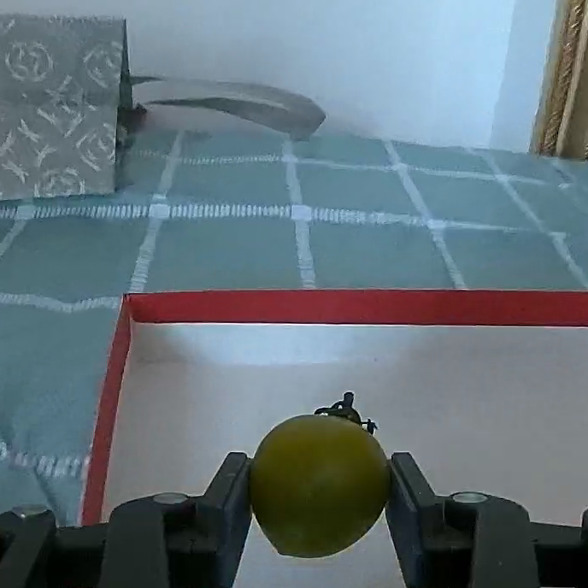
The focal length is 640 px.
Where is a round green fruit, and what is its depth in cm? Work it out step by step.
Pixel: (316, 495)
Edges: (291, 418), (350, 546)
Size in the image = sqrt((350 - 291)**2 + (546 - 418)**2) = 141 px
True size ~ 3.2 cm
Distance = focal length * true size / size in the image = 640 * 3.2 / 141 = 14.5 cm
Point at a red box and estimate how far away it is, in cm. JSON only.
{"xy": [411, 307], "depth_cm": 28.8}
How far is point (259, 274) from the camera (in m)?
0.353
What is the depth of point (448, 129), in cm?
74.7
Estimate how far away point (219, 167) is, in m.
0.471
